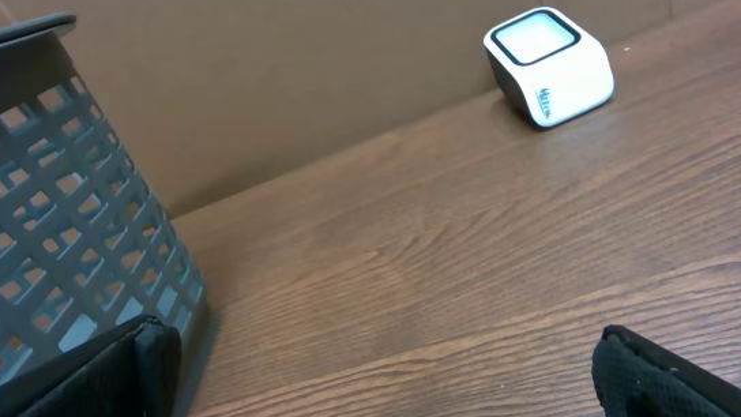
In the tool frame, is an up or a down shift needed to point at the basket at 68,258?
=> Shift down.
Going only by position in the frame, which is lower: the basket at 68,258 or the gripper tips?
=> In the frame, the gripper tips appear lower than the basket at 68,258.
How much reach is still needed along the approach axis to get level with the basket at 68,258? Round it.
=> Still 0.15 metres.
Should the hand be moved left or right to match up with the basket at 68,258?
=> From what I can see, left.
